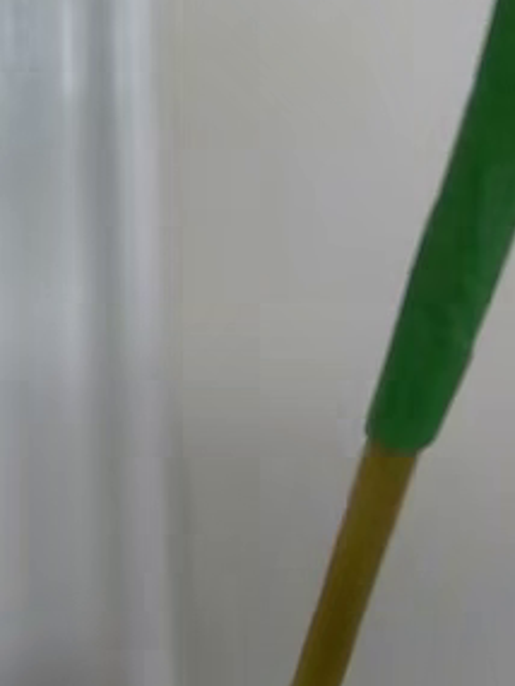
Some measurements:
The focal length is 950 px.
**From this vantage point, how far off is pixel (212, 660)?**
32.8 centimetres.

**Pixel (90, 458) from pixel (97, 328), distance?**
4.4 centimetres.

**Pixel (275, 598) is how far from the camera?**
33.9 centimetres.

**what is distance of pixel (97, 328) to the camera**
31.9 centimetres.

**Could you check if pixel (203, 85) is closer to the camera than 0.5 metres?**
Yes.

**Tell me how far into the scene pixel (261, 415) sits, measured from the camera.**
34.2 centimetres.

